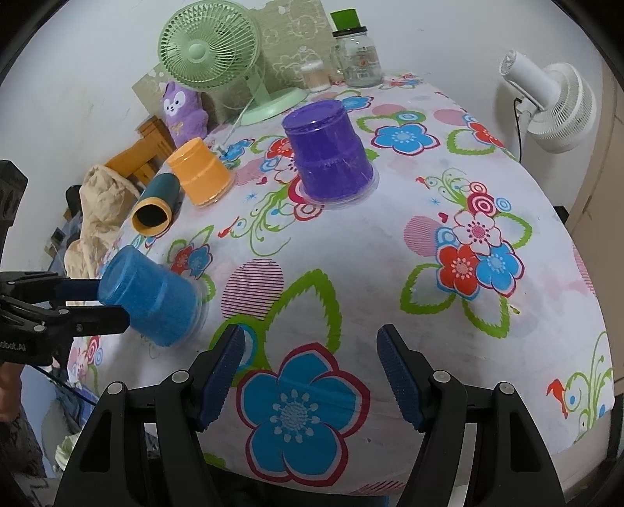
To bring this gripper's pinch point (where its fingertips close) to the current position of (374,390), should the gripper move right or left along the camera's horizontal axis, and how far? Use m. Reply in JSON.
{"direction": "right", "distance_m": 0.035}

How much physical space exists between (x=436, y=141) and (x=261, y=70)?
52.6cm

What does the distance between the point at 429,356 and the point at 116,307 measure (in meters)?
0.20

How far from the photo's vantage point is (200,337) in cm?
18.1

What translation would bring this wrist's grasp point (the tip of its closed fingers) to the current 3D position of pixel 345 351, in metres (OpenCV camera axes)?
(0.020, 0.015, 0.009)

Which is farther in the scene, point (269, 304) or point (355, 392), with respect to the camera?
point (269, 304)

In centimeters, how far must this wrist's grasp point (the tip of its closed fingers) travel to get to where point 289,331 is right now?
3.4

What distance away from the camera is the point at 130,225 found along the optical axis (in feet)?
1.32

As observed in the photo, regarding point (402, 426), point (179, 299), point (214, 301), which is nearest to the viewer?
point (402, 426)

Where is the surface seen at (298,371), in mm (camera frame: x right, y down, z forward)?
(-7, 66, 141)

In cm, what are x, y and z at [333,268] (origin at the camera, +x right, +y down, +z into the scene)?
(1.7, 0.1, 17.5)

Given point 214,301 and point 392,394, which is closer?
point 392,394

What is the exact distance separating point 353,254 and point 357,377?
0.09 m

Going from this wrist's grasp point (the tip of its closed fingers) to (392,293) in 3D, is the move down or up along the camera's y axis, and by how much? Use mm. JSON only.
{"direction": "up", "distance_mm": 19}

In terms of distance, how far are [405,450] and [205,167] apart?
33.2cm

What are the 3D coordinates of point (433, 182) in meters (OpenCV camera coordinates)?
(0.111, -0.076, 0.187)

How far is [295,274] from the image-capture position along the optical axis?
0.602 ft

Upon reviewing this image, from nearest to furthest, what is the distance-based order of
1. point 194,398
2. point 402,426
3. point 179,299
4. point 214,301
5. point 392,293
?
point 194,398 < point 402,426 < point 392,293 < point 179,299 < point 214,301

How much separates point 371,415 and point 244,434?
0.08 meters

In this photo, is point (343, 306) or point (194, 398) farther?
point (343, 306)

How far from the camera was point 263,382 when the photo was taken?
14.3 cm

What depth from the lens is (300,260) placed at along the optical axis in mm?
190

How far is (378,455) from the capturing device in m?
0.10

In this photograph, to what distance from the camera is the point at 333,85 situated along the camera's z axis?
46.4cm

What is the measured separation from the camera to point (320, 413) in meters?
0.12

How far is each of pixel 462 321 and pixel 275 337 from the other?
0.403 feet

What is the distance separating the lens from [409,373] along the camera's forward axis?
7.6 cm
